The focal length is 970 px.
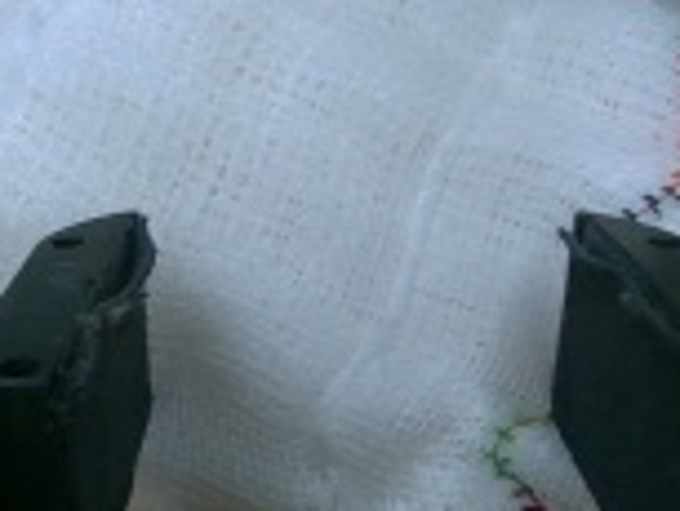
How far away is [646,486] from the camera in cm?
8.1

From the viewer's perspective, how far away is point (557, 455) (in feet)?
0.315

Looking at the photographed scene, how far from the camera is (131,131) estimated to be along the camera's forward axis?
0.355 ft

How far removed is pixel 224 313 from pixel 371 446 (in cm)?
2.1

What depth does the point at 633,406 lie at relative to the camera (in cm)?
8.3

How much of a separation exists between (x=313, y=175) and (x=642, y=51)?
4.6cm

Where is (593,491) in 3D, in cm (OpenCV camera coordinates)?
(2.4, 2.2, 9.0)

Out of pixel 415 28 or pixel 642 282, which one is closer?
pixel 642 282

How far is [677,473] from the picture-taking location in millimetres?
77

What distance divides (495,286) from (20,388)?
53 millimetres

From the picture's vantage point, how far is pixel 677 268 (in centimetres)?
8.5

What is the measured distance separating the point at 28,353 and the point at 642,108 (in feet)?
0.260

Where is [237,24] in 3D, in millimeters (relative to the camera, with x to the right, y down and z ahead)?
(-12, -27, 114)

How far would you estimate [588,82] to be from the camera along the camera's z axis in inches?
4.71

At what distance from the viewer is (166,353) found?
9.9 centimetres

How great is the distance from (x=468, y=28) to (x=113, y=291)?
0.062 m

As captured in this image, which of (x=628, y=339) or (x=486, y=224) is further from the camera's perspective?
(x=486, y=224)

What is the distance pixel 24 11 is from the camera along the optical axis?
114mm

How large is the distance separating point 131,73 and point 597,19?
59 millimetres

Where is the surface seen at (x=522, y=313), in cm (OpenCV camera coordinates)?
(1.8, 0.6, 10.0)
